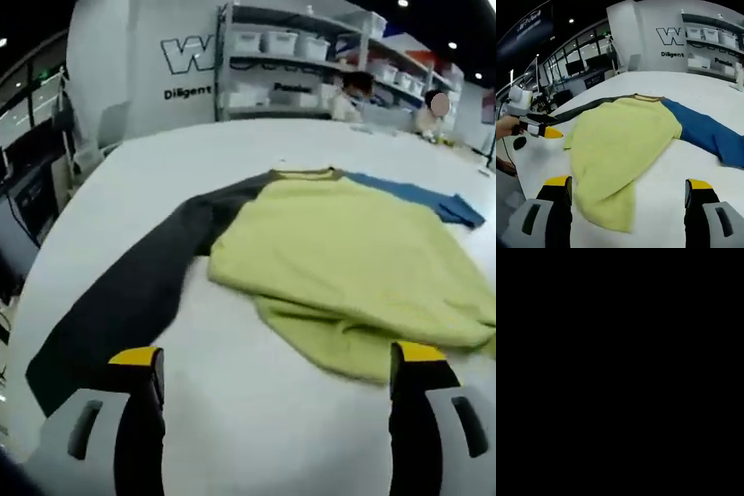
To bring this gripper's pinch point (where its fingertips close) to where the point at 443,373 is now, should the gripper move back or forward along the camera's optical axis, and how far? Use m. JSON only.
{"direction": "back", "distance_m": 0.074}

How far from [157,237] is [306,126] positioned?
2.521 ft

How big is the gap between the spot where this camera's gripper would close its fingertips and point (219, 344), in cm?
4.8

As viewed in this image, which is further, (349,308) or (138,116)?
(138,116)

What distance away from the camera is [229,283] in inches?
7.36

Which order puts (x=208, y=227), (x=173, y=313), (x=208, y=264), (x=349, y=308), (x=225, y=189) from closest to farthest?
(x=349, y=308)
(x=173, y=313)
(x=208, y=264)
(x=208, y=227)
(x=225, y=189)

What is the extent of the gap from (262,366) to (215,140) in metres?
0.606

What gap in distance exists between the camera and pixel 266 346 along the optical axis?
146 mm

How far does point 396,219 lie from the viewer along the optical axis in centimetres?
25.4

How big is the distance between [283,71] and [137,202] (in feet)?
8.916

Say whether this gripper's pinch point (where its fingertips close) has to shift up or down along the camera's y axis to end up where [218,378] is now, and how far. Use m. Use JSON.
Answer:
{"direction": "down", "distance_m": 0.038}

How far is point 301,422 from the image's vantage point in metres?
0.101

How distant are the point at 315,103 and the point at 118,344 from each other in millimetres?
2553

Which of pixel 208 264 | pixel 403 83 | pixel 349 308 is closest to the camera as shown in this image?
pixel 349 308

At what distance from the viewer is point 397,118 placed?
1.140 metres

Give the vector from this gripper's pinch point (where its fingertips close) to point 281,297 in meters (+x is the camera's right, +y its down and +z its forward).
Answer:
(0.013, -0.010, 0.047)

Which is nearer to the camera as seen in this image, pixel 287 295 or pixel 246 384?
pixel 246 384

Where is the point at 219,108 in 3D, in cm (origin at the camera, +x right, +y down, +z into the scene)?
(-36.2, -153.9, 206.8)

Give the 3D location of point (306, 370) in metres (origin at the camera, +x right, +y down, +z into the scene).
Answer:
(0.038, 0.084, 0.130)

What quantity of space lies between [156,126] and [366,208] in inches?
97.98

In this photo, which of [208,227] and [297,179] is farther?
[297,179]

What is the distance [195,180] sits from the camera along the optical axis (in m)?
0.364

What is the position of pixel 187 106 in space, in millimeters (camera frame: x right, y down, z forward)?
(-723, -1546, 2013)

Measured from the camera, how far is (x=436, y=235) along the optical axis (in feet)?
0.735

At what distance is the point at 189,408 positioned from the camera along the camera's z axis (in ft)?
0.368

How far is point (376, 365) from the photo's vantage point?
0.121 meters

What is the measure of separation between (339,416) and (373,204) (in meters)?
0.282
